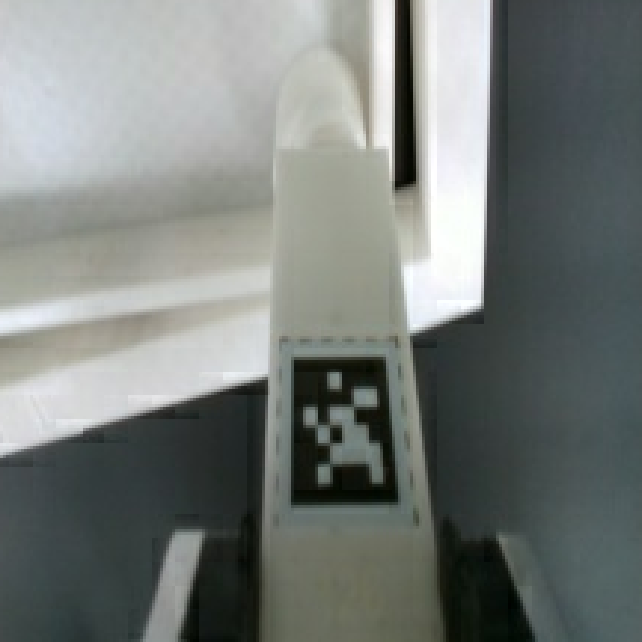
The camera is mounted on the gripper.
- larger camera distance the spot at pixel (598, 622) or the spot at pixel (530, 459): the spot at pixel (598, 622)
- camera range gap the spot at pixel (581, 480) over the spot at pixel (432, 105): 4 inches
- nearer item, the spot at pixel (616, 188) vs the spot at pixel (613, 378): the spot at pixel (616, 188)
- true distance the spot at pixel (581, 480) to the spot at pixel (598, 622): 4 inches
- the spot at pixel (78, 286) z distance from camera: 7 inches
